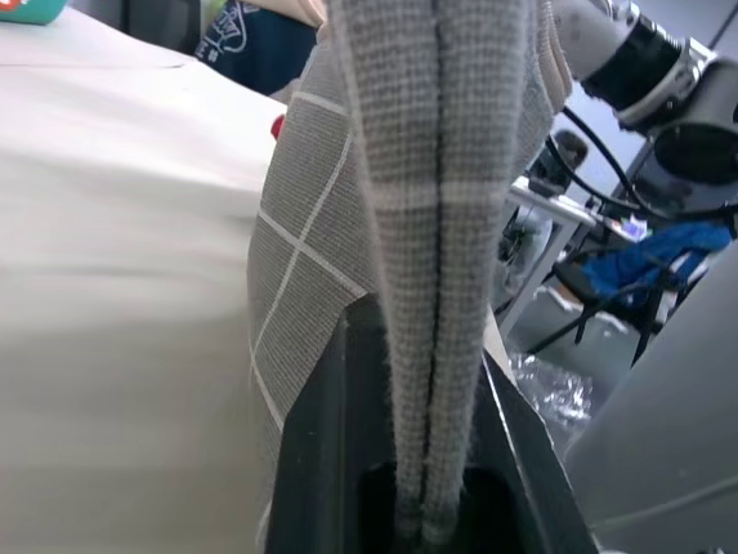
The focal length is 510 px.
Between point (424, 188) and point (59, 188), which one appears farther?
point (59, 188)

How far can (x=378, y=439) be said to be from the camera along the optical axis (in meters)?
0.060

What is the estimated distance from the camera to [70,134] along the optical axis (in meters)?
0.313

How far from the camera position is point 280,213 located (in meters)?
0.132

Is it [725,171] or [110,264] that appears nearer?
[110,264]

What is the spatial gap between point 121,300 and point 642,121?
34.5 centimetres

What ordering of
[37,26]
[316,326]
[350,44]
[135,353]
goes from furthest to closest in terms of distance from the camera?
[37,26] > [135,353] > [316,326] > [350,44]

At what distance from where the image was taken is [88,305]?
7.28 inches

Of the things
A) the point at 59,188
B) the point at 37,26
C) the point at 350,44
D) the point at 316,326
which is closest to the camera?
the point at 350,44

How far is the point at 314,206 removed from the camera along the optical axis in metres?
0.119

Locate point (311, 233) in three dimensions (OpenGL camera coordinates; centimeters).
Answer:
(-1.4, 1.0, -11.8)

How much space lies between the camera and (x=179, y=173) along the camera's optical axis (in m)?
0.332

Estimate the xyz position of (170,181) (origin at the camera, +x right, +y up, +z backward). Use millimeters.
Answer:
(-125, 60, -316)

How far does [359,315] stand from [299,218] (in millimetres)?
52

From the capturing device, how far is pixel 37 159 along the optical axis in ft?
0.876

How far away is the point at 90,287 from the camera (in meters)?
0.194

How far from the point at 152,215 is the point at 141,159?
81mm

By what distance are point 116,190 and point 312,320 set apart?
8.50 inches

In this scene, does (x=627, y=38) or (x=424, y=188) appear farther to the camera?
(x=627, y=38)

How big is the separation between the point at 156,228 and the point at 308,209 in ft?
0.546

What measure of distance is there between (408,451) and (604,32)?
35.6 centimetres

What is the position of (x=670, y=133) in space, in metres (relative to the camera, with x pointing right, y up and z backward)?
(0.202, 0.097, -0.343)

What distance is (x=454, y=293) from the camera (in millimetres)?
57
